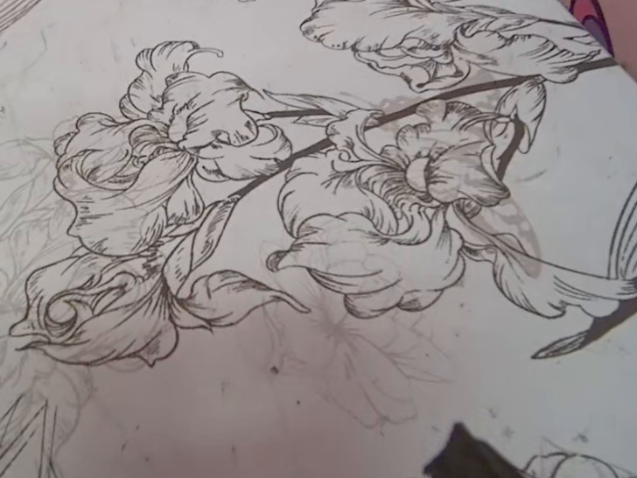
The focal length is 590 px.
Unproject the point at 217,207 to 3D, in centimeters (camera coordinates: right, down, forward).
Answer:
(-3.7, -1.0, 21.1)

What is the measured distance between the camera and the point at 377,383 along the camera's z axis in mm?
193

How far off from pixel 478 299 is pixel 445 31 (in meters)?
0.124

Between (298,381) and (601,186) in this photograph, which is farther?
(601,186)

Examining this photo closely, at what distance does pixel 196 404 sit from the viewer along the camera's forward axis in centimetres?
17.7

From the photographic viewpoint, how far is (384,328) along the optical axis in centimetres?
20.2

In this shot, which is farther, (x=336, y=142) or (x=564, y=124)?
(x=564, y=124)

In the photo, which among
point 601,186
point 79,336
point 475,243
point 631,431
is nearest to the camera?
point 79,336

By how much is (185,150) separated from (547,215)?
129mm

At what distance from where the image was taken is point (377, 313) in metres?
0.204

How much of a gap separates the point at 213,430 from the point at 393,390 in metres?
0.054

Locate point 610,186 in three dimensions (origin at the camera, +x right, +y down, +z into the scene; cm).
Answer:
(9.9, -2.1, 25.0)

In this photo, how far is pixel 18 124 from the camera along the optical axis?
8.31 inches

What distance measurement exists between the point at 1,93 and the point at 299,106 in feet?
0.408

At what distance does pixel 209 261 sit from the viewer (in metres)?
0.200

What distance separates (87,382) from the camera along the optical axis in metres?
0.172

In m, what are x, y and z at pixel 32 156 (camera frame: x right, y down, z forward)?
(-0.108, -0.028, 0.205)

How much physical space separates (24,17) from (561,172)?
23.0cm

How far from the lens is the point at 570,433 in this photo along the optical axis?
199 mm

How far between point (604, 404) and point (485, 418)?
1.37 inches

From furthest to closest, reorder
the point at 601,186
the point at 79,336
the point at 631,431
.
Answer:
the point at 601,186, the point at 631,431, the point at 79,336

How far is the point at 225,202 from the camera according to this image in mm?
213

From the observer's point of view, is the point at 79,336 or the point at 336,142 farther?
the point at 336,142
